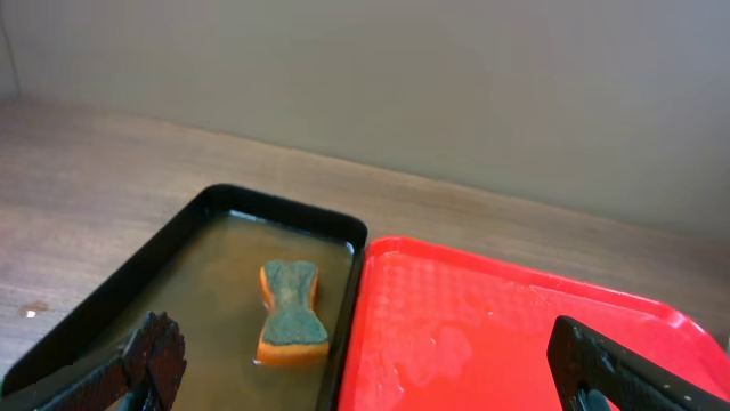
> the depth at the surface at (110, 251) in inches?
13.8in
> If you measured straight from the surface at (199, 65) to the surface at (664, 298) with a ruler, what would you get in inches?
28.8in
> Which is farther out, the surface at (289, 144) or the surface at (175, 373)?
the surface at (289, 144)
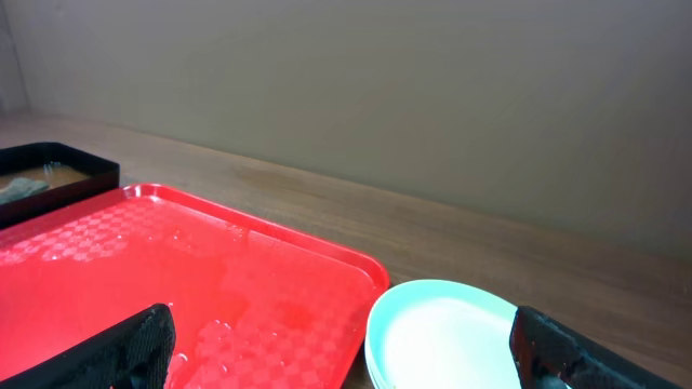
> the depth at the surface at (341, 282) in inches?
15.3in
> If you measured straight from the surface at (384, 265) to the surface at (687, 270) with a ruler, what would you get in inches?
17.9in
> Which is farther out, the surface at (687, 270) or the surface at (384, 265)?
the surface at (687, 270)
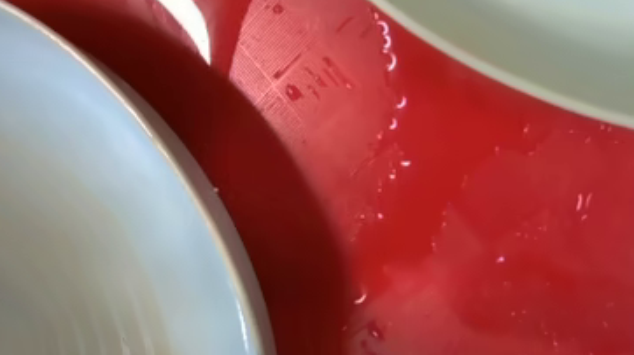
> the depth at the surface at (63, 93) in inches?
4.7in
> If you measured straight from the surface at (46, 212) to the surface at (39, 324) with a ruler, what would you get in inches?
1.3in
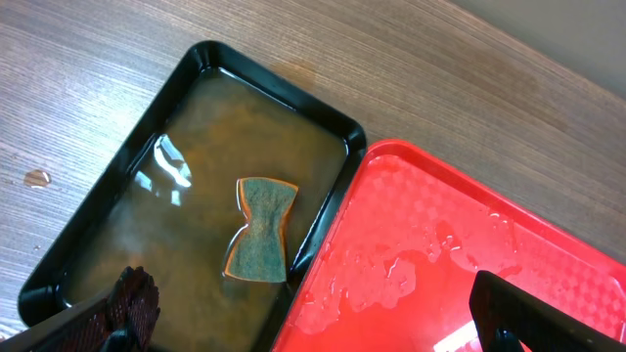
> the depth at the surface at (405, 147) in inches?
13.3in
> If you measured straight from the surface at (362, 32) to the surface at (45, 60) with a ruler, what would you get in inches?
12.6in
